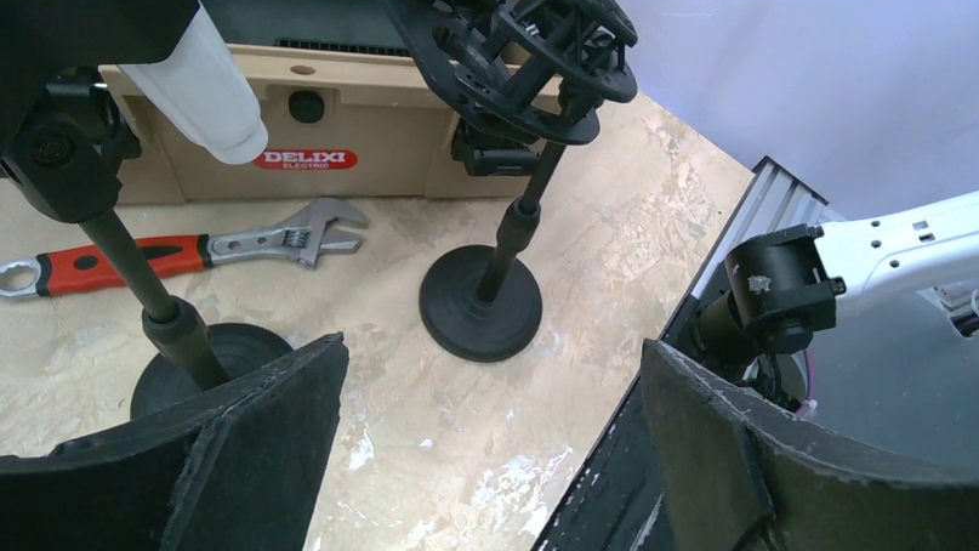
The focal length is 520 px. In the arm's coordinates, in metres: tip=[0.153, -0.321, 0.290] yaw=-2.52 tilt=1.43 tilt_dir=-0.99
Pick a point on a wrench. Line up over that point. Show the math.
Wrench: pixel (73, 271)
Where the gripper would land: (412, 505)
Error right in the picture ~ -0.261 m
Error up in the picture ~ 0.141 m
Picture right, in the arm's axes = (cos(yaw), sin(yaw)) = (cos(-2.52), sin(-2.52)) = (-0.813, -0.582)
Picture up, in the arm's axes = (-sin(yaw), cos(yaw)) = (0.582, -0.813)
Move = error right * picture right + error up * picture up = -0.261 * (-0.813, -0.582) + 0.141 * (0.582, -0.813) = (0.294, 0.037) m
Target = tip + move = (0.153, -0.321) + (0.294, 0.037) = (0.447, -0.284) m
Distance to move = sqrt(0.294**2 + 0.037**2) = 0.296 m
Lined up already (within 0.02 m)? 0.296 >= 0.02, so no
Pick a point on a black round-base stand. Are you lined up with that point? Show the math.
Black round-base stand: pixel (483, 329)
Where the gripper would land: (412, 505)
Error right in the picture ~ 0.043 m
Error up in the picture ~ 0.136 m
Picture right, in the arm's axes = (cos(yaw), sin(yaw)) = (cos(-2.52), sin(-2.52)) = (-0.813, -0.582)
Picture up, in the arm's axes = (-sin(yaw), cos(yaw)) = (0.582, -0.813)
Move = error right * picture right + error up * picture up = 0.043 * (-0.813, -0.582) + 0.136 * (0.582, -0.813) = (0.044, -0.136) m
Target = tip + move = (0.153, -0.321) + (0.044, -0.136) = (0.197, -0.457) m
Distance to move = sqrt(0.044**2 + (-0.136)**2) = 0.143 m
Lined up (within 0.02 m)? 0.143 >= 0.02, so no
